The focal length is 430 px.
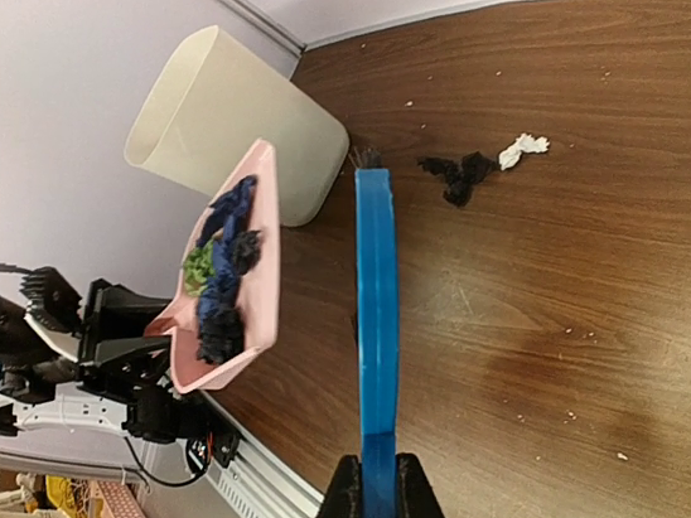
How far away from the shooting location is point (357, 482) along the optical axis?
8.0 centimetres

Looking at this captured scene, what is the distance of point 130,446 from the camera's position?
2.450ft

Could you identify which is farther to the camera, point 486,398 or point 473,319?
point 473,319

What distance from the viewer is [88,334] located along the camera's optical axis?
1.018 feet

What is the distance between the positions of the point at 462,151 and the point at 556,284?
20.3 centimetres

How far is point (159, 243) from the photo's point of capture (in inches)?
29.98

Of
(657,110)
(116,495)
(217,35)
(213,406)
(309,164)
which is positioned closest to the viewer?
(657,110)

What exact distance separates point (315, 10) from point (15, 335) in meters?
0.735

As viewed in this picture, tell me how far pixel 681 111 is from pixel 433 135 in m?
0.306

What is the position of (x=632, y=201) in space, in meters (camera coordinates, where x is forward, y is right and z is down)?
(0.332, 0.265, -0.053)

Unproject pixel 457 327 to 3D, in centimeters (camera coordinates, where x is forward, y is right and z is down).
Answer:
(42.6, 11.4, 7.0)

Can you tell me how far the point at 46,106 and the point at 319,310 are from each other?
57.9 cm

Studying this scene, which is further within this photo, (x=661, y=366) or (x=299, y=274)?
(x=299, y=274)

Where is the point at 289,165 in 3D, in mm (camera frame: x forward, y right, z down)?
(564, -76, -125)

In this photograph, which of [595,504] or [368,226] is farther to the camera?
[595,504]

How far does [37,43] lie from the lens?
53.6 centimetres

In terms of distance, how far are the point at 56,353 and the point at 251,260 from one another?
0.256 meters

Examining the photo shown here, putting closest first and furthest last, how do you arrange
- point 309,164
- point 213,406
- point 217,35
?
1. point 217,35
2. point 309,164
3. point 213,406

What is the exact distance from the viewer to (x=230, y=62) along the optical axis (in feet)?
1.506

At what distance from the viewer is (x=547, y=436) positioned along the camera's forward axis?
32.7 cm

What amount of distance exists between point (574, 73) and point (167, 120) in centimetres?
58.0

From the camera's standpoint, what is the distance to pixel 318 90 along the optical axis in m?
0.754

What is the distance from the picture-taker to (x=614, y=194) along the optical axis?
1.135 feet
